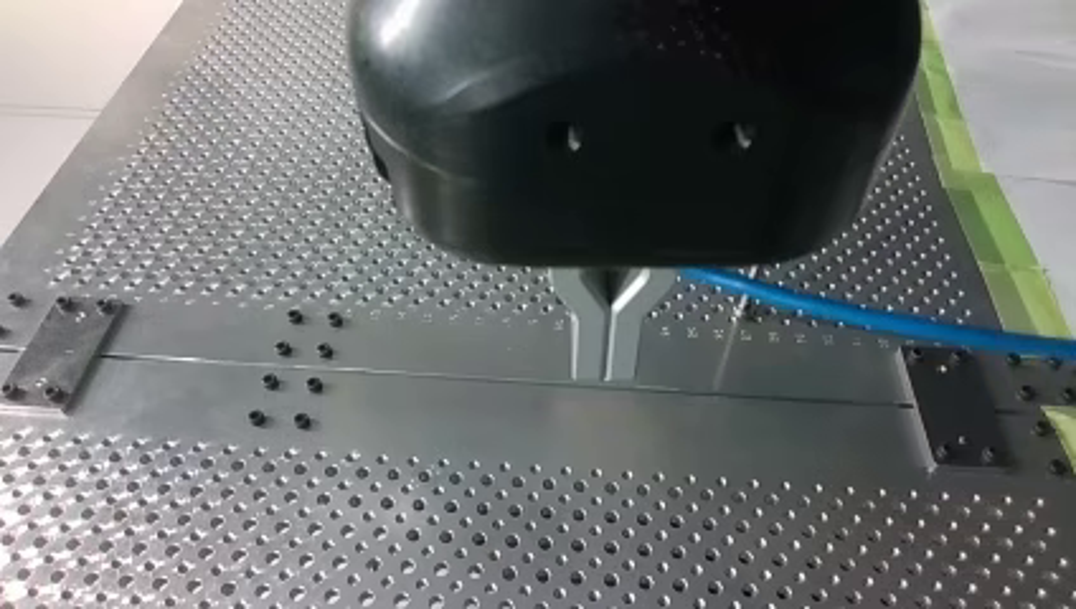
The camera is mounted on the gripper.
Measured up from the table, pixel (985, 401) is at 0 mm.
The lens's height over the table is 439 mm.
